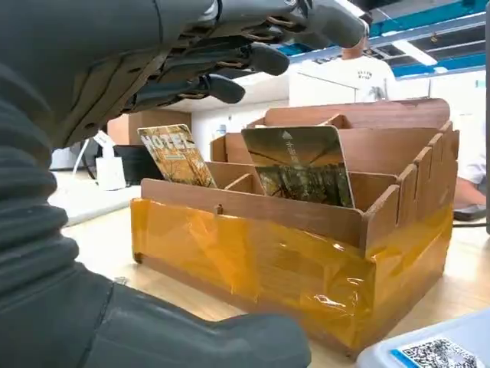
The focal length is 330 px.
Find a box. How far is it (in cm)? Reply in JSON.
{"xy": [337, 266], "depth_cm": 15.0}
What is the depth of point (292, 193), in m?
0.17
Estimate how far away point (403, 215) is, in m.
0.17
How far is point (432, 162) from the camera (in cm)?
19.0
